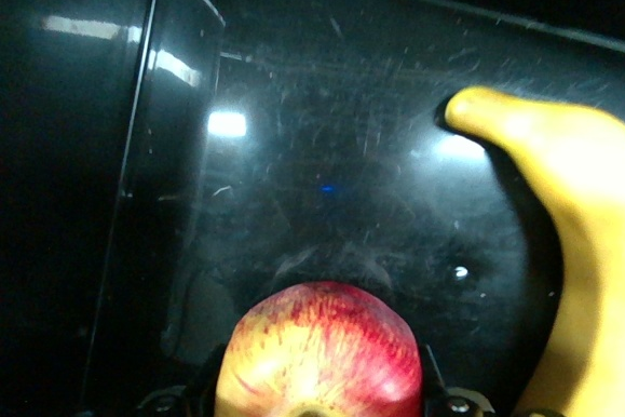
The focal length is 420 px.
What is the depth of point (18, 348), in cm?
14.6
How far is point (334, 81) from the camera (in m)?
0.173
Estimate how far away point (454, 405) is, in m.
0.116
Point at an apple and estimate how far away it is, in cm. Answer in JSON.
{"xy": [320, 386], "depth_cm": 11.0}
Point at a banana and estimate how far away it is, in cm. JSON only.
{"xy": [610, 363], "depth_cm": 14.4}
